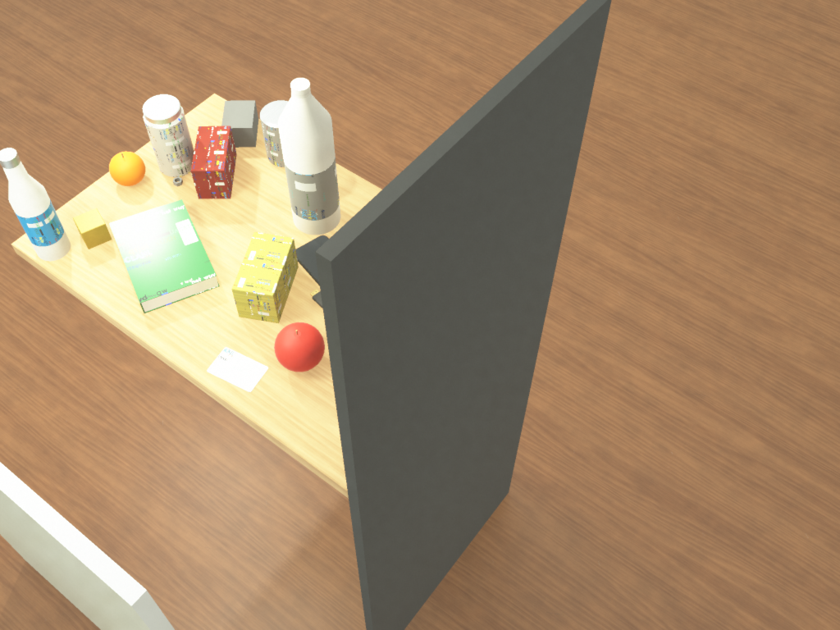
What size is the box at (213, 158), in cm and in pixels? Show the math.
True size ≈ 13.7 cm
Opposite edges: (208, 198), (218, 127)
Apparent size = √((218 − 208)² + (198 − 127)²) = 72 px
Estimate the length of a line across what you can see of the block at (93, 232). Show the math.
True size ≈ 6.2 cm
Opposite edges: (85, 212), (99, 244)
Apparent size = √((99 − 85)² + (244 − 212)²) = 35 px
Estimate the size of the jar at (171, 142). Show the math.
True size ≈ 15.7 cm
Opposite edges: (157, 95), (182, 176)
Apparent size = √((182 − 157)² + (176 − 95)²) = 85 px
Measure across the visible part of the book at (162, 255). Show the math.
True size ≈ 13.4 cm
Opposite edges: (126, 269), (200, 241)
Apparent size = √((200 − 126)² + (269 − 241)²) = 79 px
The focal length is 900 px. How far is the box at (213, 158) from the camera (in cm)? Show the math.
Depth = focal length × true size ÷ apparent size = 900 × 13.7 ÷ 72 = 171.2 cm
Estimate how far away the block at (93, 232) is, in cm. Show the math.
Depth = focal length × true size ÷ apparent size = 900 × 6.2 ÷ 35 = 159.4 cm
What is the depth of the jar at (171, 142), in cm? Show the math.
Depth = focal length × true size ÷ apparent size = 900 × 15.7 ÷ 85 = 166.2 cm
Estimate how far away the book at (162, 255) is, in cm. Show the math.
Depth = focal length × true size ÷ apparent size = 900 × 13.4 ÷ 79 = 152.7 cm
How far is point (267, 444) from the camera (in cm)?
237.2
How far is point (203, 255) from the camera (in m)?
1.57
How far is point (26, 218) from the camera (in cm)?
150.8
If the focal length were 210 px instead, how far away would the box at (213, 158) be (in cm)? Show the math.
Depth = focal length × true size ÷ apparent size = 210 × 13.7 ÷ 72 = 40.0 cm
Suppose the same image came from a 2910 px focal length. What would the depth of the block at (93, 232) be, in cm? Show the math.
Depth = focal length × true size ÷ apparent size = 2910 × 6.2 ÷ 35 = 515.5 cm
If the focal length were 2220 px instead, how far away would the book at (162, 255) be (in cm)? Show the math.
Depth = focal length × true size ÷ apparent size = 2220 × 13.4 ÷ 79 = 376.6 cm
